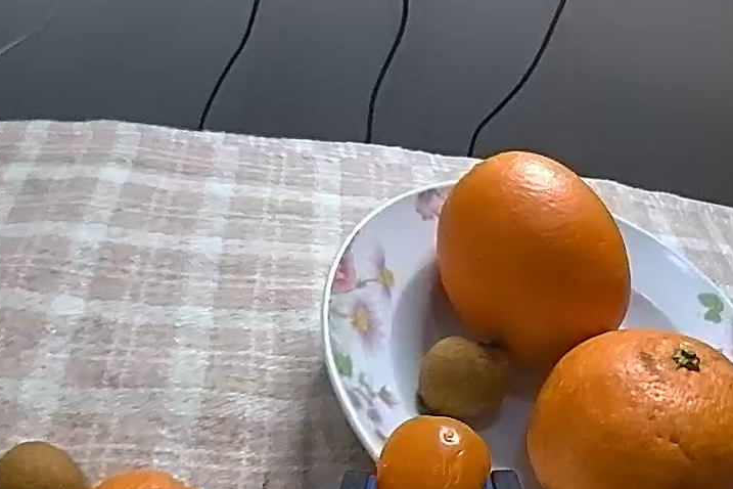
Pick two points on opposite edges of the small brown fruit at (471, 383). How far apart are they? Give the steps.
Physical span: about 3.0 cm
Edges: (419, 366), (508, 395)
Span in pixels = sqrt((508 - 419)^2 + (395 - 366)^2) = 94 px
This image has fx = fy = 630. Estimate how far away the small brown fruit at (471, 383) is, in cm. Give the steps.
Depth = focal length * physical span / span in pixels = 630 * 3.0 / 94 = 20.1 cm
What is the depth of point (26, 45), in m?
0.353
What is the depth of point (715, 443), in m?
0.146
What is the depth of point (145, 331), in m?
0.202
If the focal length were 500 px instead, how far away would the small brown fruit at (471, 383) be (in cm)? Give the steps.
Depth = focal length * physical span / span in pixels = 500 * 3.0 / 94 = 16.0 cm
